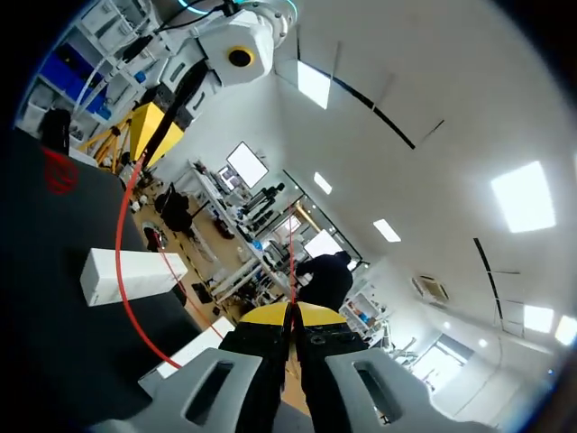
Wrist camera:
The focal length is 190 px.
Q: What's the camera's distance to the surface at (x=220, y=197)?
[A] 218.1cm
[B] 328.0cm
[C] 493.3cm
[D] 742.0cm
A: A
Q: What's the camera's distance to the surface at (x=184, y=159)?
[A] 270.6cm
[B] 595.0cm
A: A
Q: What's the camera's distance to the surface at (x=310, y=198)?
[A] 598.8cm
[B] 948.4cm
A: A
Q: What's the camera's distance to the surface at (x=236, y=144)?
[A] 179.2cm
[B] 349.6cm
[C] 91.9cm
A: B
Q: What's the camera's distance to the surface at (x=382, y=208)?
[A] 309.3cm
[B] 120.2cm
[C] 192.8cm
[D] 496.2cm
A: A
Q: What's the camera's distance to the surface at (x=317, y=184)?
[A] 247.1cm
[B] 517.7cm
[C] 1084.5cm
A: B
